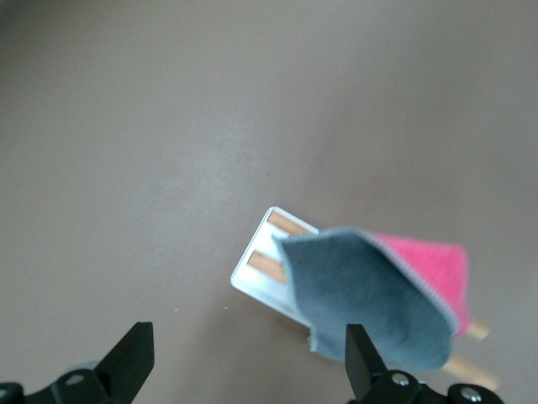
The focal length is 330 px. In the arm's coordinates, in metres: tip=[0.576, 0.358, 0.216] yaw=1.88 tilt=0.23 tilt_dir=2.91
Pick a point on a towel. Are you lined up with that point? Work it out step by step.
Towel: at (370, 295)
Going straight down, the gripper lands at: (241, 280)
Offset right in the picture: about 0.117 m
Offset up in the picture: about -0.008 m
Picture right, in the arm's axes = (cos(yaw), sin(yaw)) = (cos(1.88), sin(1.88)) = (-0.304, 0.953)
Picture up, in the arm's axes = (-sin(yaw), cos(yaw)) = (-0.953, -0.304)
Move = offset right * picture right + offset up * picture up = 0.117 * (-0.304, 0.953) + (-0.008) * (-0.953, -0.304) = (-0.028, 0.114) m
Goal = tip + move = (0.576, 0.358) + (-0.028, 0.114) = (0.548, 0.472) m
Distance to move = sqrt((-0.028)^2 + 0.114^2) = 0.117 m
Lined up (within 0.02 m)? 0.117 >= 0.02, so no
